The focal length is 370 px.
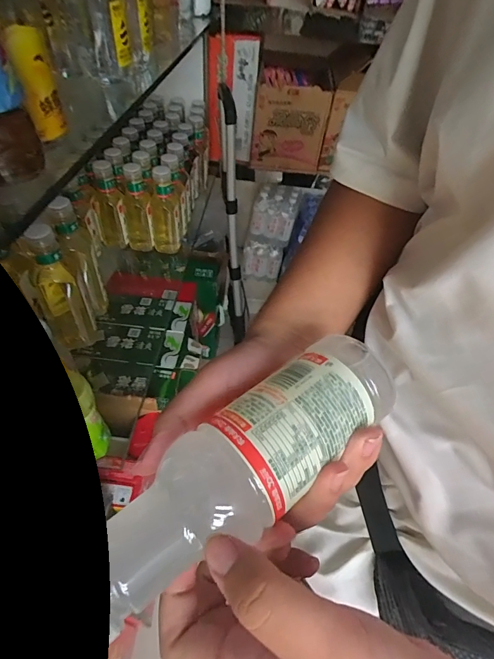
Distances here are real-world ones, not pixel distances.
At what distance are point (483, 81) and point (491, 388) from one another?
0.150 metres

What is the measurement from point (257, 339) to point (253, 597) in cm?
15.3

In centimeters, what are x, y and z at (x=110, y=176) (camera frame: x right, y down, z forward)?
(-30.5, -34.2, 82.6)

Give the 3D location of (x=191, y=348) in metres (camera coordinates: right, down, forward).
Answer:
(-0.152, 0.051, 1.015)

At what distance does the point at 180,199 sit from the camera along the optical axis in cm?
90.6

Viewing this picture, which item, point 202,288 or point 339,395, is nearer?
point 339,395

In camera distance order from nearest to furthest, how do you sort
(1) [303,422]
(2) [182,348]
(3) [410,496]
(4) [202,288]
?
(1) [303,422], (3) [410,496], (2) [182,348], (4) [202,288]

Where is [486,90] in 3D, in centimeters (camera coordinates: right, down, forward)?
(11.1, -11.0, 17.1)

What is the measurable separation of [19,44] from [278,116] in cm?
96.9

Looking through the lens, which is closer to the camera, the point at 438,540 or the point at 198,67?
the point at 438,540

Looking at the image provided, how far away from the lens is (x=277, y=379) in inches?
8.32

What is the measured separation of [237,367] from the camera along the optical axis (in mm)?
229

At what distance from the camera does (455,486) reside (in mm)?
221

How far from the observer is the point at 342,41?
1.177 meters

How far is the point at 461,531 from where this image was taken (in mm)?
218

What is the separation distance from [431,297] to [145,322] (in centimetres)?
92.1

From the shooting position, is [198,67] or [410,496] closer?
[410,496]

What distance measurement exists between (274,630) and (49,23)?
2.367 ft

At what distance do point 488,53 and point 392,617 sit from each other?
0.380 metres

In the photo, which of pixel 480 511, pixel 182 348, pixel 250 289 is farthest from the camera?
pixel 250 289

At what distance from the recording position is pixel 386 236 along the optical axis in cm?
30.1

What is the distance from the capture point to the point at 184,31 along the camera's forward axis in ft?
2.751

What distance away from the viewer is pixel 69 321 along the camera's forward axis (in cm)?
73.0
